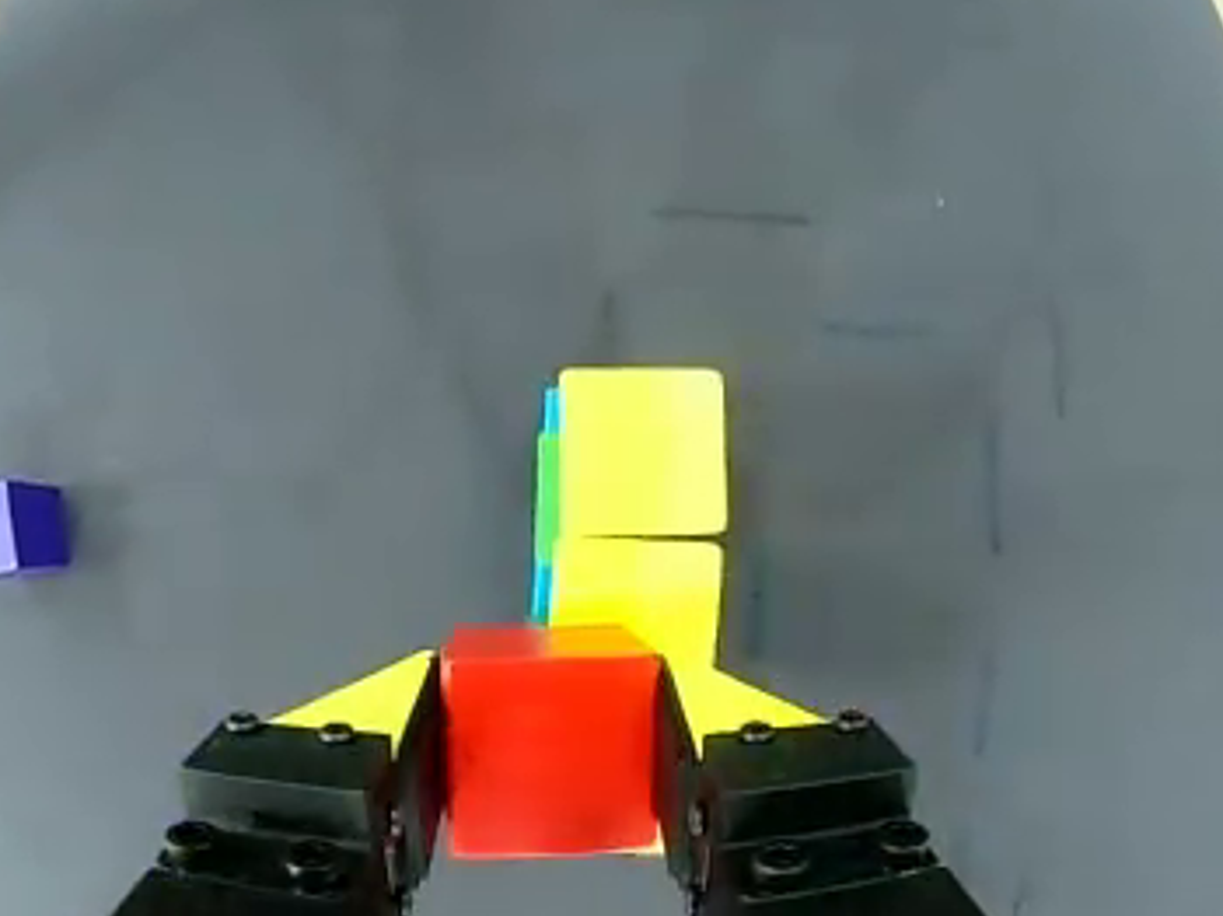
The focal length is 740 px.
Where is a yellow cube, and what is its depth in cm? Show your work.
Position in the image: (641, 428)
Edges: (642, 368), (642, 536)
Size in pixels = 536 - 368 = 168 px
Actual size: about 3.0 cm
Distance from the camera = focal length * actual size / size in pixels = 740 * 3.0 / 168 = 13.2 cm
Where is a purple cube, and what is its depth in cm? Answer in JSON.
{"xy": [12, 526], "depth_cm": 18.6}
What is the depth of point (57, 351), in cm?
22.6
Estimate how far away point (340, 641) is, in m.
0.21
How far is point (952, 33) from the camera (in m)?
0.24
